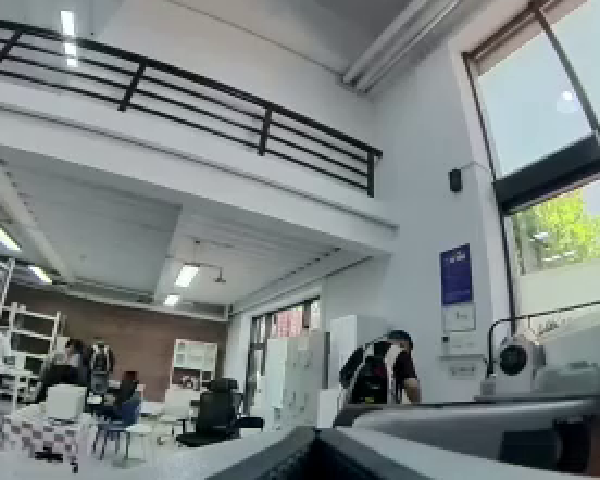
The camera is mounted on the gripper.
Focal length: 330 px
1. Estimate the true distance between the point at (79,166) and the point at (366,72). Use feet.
11.4 feet
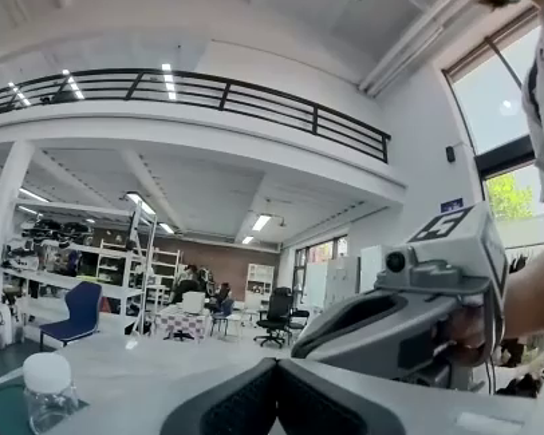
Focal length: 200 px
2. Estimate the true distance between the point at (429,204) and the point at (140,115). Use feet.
11.9 feet
